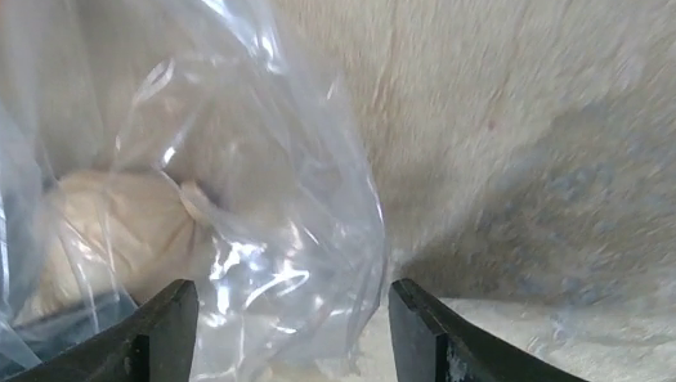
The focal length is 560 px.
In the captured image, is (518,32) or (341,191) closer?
(518,32)

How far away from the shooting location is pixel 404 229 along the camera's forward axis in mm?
139

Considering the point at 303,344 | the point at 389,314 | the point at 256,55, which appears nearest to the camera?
the point at 256,55

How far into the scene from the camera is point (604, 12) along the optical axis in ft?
0.306

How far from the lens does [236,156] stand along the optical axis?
144mm

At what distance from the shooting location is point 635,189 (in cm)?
10.9

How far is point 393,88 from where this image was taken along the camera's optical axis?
4.58 inches

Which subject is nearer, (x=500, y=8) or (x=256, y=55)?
(x=500, y=8)

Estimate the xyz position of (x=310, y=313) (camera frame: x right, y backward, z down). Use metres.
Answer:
(-0.009, -0.169, 0.038)

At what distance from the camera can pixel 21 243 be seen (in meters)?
0.162

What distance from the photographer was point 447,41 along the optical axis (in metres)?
0.106

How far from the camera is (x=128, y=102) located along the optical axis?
145mm

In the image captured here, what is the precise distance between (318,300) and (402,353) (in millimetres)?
40

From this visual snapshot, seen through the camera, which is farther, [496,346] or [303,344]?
[303,344]

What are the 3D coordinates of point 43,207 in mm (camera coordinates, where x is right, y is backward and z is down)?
(-88, -159, 5)

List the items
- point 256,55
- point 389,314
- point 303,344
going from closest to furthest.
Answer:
1. point 256,55
2. point 389,314
3. point 303,344

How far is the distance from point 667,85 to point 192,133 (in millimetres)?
104

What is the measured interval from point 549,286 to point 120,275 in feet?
0.367

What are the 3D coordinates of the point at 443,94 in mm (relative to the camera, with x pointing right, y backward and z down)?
(21, -113, -19)

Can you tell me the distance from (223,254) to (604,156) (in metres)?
0.103

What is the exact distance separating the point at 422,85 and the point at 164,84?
0.066 metres

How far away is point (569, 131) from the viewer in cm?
10.7

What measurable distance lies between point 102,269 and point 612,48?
13.3 cm
